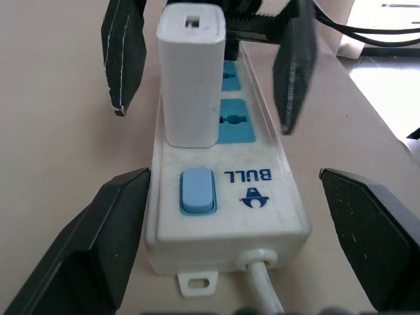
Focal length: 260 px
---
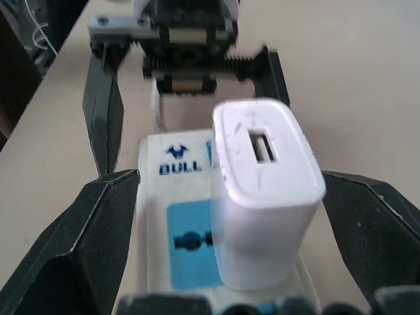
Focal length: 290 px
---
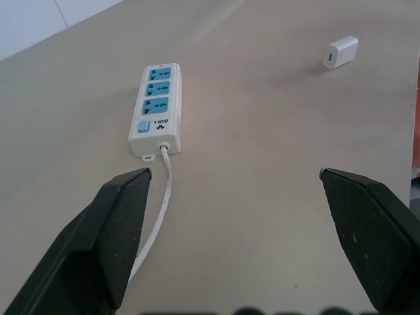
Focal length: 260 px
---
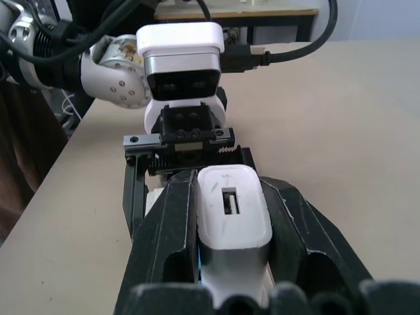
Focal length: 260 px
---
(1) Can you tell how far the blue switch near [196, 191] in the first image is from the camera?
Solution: 96 mm
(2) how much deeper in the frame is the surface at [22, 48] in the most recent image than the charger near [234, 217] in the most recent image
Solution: 161 mm
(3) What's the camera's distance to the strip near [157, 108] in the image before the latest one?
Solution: 321 mm
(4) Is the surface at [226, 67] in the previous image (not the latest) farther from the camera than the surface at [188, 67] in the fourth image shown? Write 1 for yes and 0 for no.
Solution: 1
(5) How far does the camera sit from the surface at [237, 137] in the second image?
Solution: 85 mm
